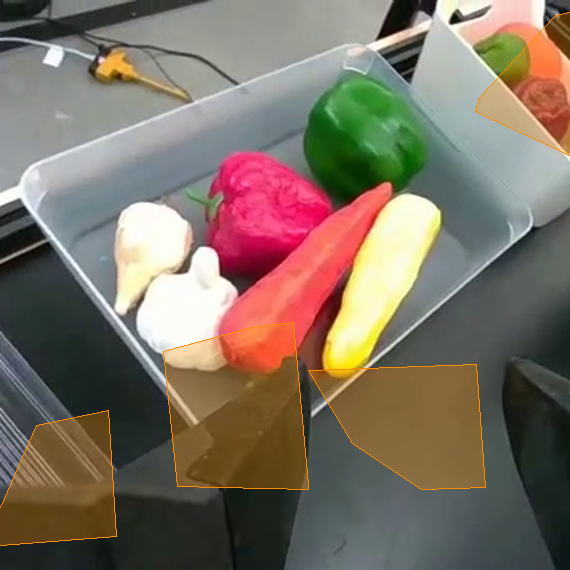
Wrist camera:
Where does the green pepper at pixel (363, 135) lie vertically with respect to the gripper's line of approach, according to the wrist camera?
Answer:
Target offset 36 millimeters up.
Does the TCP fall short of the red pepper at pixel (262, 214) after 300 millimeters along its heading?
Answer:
no
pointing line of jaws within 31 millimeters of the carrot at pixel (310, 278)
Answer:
no
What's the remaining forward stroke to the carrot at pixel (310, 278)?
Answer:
Approximately 168 millimeters.
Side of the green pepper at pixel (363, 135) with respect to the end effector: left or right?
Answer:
Pretty sure it's left.
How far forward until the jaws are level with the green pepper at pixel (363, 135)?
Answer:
Something like 252 millimeters.
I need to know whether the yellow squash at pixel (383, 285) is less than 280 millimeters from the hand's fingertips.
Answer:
yes
